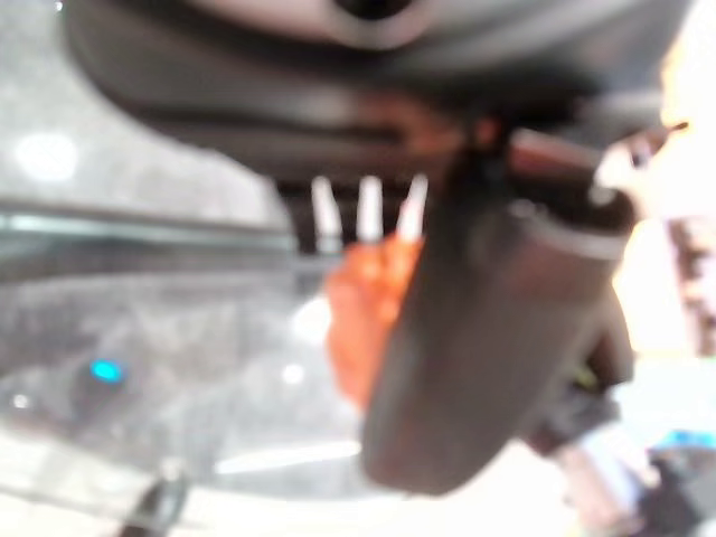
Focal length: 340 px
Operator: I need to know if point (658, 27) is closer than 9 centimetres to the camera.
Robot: yes
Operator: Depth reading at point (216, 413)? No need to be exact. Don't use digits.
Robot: fifty-nine centimetres
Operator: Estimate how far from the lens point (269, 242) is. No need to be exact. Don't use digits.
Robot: thirty-two centimetres
